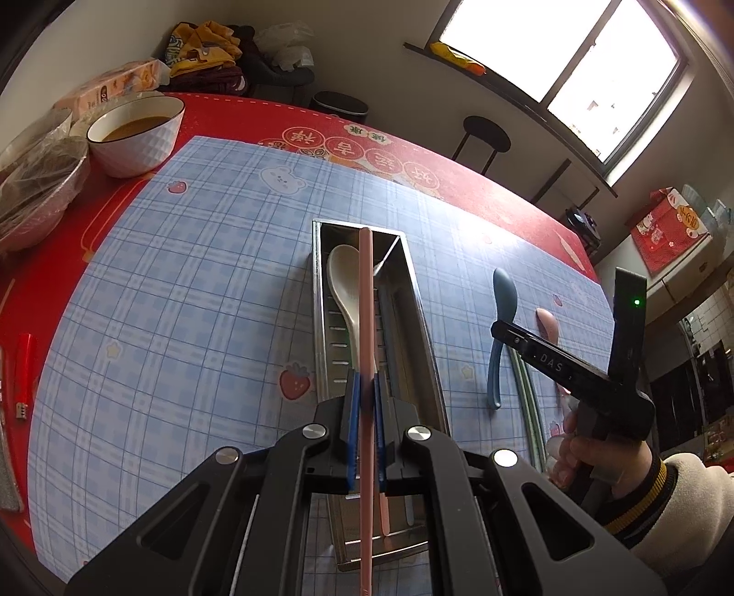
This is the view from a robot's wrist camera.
is the white spoon @ 342,280 behind the black stool @ 486,133 depth-wise
True or false? False.
Relative to the steel tray @ 413,294, how far back does the point at 273,149 sit? [mm] By about 113 millimeters.
I'd like the distance from the camera to the point at 415,507. [mm] 184 millimeters from the camera.
In the actual world, the steel tray @ 413,294 is how far from the white spoon @ 342,280? [mm] roughly 65 millimeters
From the camera, how far is the point at 367,373? [mm] It's roughly 116 millimeters from the lens.
